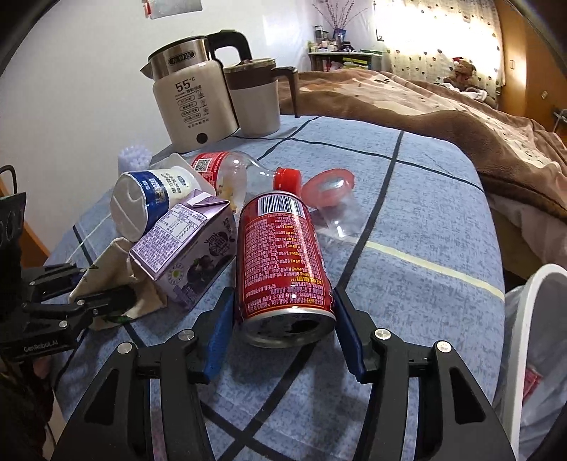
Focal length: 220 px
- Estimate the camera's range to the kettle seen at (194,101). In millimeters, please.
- 294 millimeters
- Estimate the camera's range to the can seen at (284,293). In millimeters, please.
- 93 millimeters
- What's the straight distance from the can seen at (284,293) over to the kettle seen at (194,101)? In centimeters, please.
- 35.8 centimeters
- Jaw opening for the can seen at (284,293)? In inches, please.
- 1.8 inches
